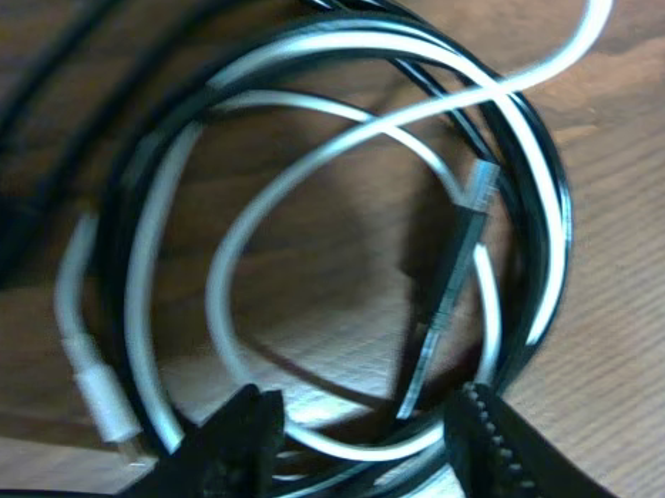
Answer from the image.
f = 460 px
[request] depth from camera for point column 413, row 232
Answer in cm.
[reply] 12.6
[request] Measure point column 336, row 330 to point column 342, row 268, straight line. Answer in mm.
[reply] 17
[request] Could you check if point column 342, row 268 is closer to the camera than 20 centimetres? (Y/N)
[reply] Y
